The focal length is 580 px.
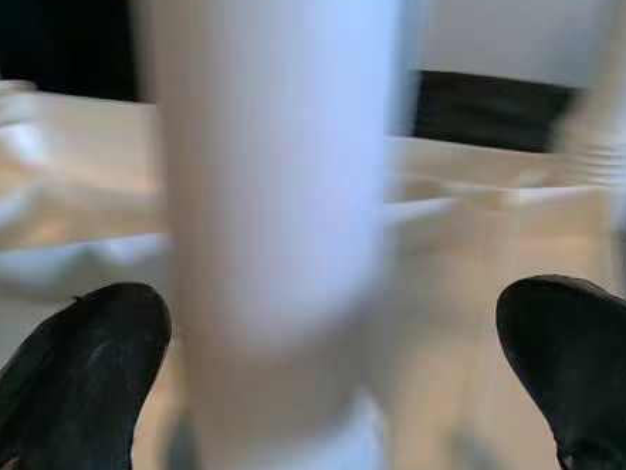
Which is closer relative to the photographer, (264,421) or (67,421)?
(67,421)

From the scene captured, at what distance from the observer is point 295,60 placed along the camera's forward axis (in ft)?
0.212

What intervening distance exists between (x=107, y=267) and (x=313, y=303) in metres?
0.185

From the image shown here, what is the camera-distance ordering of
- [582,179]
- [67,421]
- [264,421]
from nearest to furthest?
[67,421] → [264,421] → [582,179]

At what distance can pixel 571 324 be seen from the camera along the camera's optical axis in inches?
3.20

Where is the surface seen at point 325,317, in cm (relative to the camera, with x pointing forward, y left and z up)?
(8.0, -0.2, -1.1)

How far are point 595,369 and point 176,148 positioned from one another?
6.2 cm

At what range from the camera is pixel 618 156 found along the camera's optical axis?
0.904 ft

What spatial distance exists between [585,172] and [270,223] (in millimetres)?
254

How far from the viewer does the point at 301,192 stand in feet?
0.233

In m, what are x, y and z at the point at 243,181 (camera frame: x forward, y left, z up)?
(0.071, 0.009, 0.007)

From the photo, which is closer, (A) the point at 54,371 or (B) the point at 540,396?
(A) the point at 54,371

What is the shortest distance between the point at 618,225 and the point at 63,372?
0.268 metres

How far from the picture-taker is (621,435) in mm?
68

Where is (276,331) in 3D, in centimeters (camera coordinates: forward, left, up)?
(8.1, 0.5, -1.4)

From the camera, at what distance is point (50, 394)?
0.203 feet

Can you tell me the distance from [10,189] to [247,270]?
1.025 ft

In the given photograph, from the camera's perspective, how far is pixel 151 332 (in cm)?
7.6

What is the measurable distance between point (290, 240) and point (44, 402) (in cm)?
3.4

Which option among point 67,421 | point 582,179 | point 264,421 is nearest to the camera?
point 67,421

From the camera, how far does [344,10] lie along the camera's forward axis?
0.211ft

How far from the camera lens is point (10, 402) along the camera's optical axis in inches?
2.33
